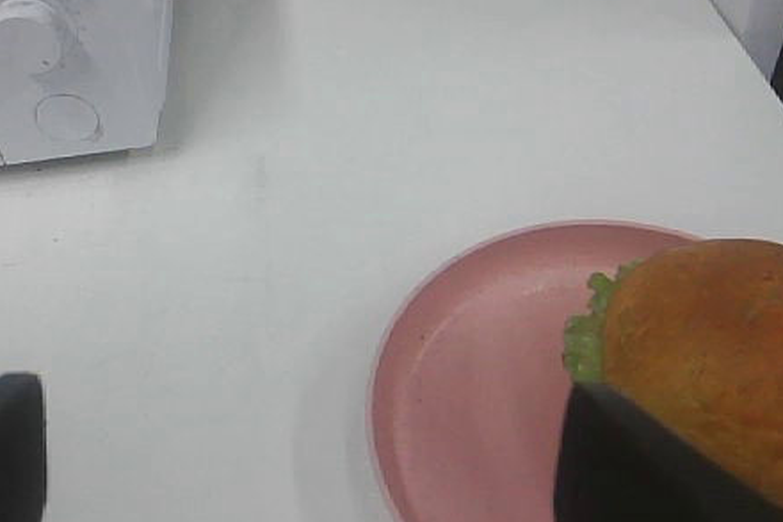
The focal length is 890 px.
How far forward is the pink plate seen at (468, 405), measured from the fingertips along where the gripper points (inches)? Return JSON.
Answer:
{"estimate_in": 9.1}
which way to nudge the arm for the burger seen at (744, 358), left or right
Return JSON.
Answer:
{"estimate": "right"}
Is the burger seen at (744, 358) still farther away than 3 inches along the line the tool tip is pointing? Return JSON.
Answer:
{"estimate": true}
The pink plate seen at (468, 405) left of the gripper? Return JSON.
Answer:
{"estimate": false}
